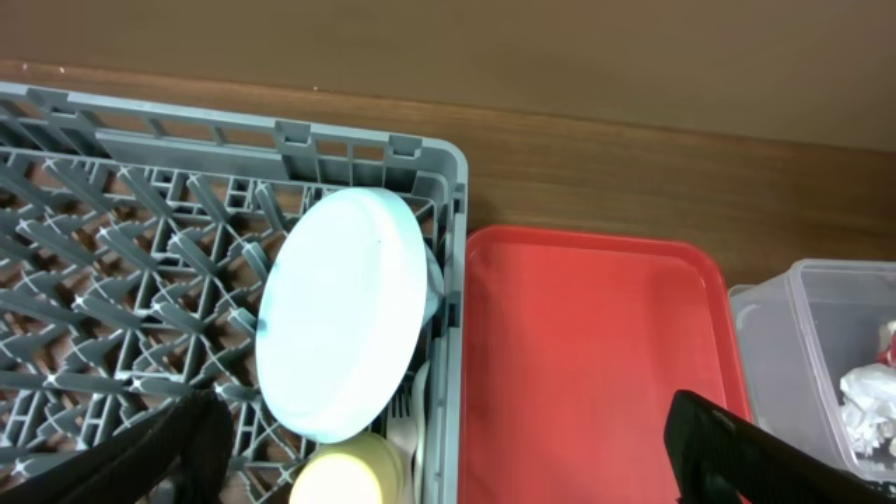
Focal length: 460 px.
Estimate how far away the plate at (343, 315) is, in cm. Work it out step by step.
Real size ≈ 17.3 cm
Opposite edges: (287, 427), (398, 196)
Size in pixels = sqrt((398 - 287)^2 + (427 - 196)^2) = 256 px
Depth = focal length * real size / size in pixels = 460 * 17.3 / 256 = 31.1 cm
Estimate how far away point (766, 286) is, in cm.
43.6
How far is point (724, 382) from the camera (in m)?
0.463
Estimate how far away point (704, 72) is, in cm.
48.7
